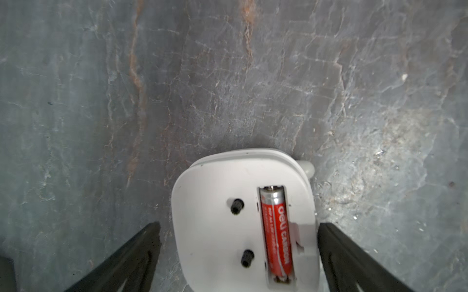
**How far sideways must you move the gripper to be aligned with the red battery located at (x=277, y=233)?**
Approximately 2.4 cm right.

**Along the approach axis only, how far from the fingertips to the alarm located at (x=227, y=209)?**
That'd be 0.9 cm.

